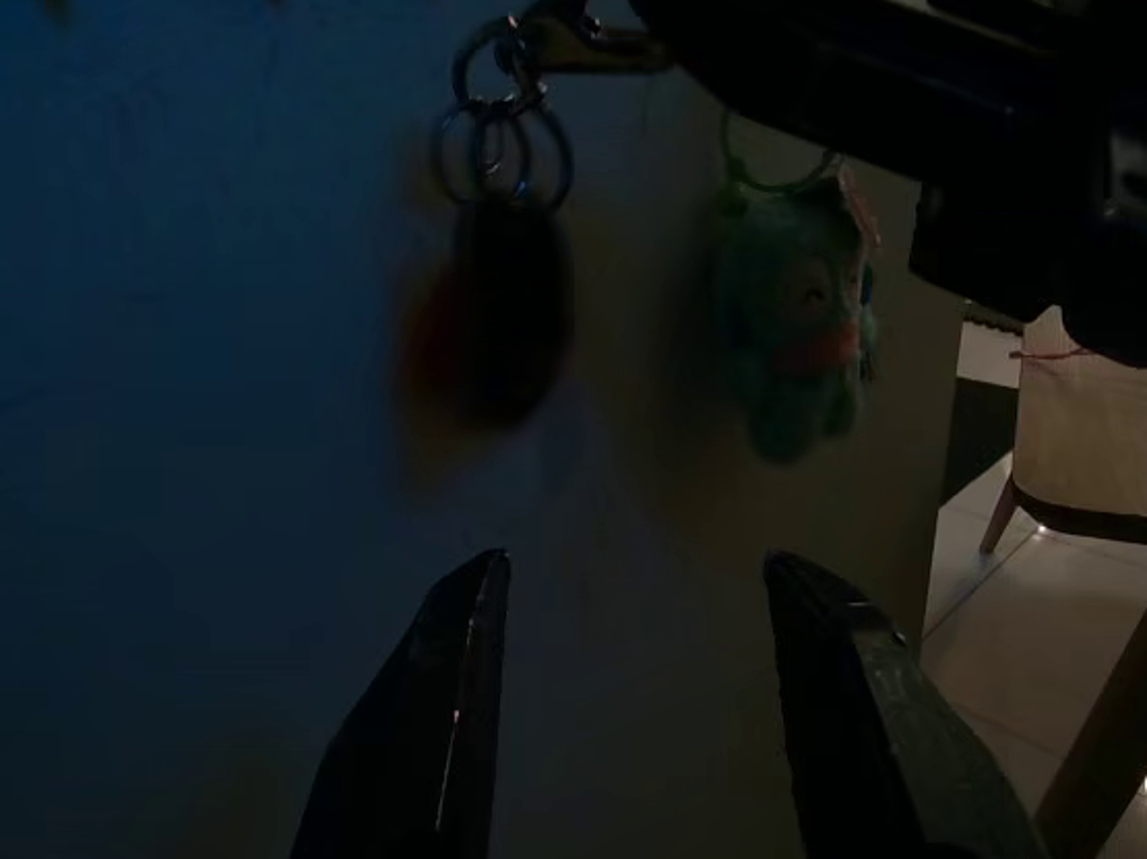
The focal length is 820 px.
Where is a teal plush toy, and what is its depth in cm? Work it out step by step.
Pixel: (792, 277)
Edge pixels: (792, 184), (792, 461)
Size in the image = 461 - 184 = 277 px
Actual size ≈ 10.4 cm
Distance from the camera = focal length × actual size / size in the image = 820 × 10.4 / 277 = 30.8 cm
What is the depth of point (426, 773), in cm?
7.2
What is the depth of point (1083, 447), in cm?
53.8
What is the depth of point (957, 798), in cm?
6.8
